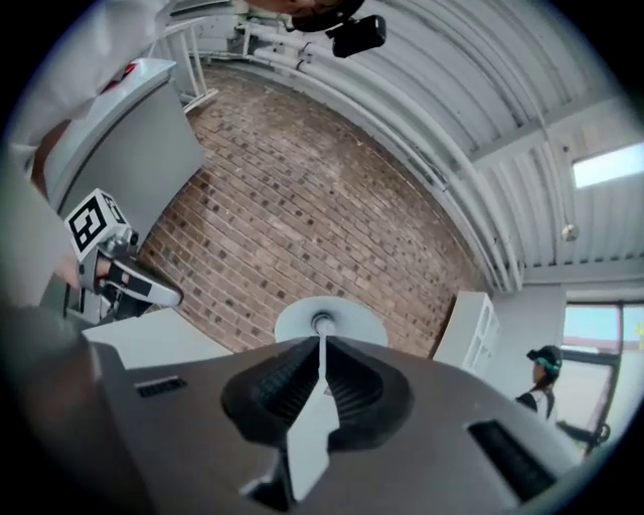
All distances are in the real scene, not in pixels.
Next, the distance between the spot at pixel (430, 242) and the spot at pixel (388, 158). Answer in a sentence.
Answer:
The actual distance between the spot at pixel (430, 242) and the spot at pixel (388, 158) is close to 773 millimeters.
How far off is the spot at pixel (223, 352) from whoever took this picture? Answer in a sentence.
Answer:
The camera depth at the spot at pixel (223, 352) is 603 millimeters.
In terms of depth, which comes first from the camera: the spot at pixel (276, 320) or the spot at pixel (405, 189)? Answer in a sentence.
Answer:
Looking at the spot at pixel (276, 320) and the spot at pixel (405, 189), what sits nearer the lens is the spot at pixel (276, 320).
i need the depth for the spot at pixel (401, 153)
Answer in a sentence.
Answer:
The distance from the camera to the spot at pixel (401, 153) is 1102 millimeters.
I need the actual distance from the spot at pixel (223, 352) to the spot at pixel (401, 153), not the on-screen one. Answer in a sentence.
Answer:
The spot at pixel (401, 153) lies at a distance from the spot at pixel (223, 352) of about 1909 millimeters.
